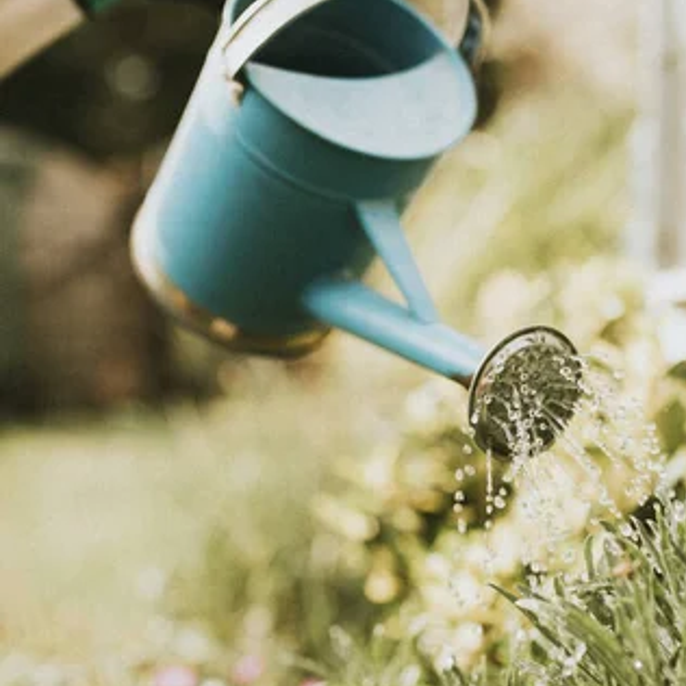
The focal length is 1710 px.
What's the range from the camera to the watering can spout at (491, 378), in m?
0.872 meters
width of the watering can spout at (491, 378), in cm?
6.0 centimeters
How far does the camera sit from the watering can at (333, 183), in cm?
97.3 centimeters
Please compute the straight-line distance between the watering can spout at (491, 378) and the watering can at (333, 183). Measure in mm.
174 millimeters
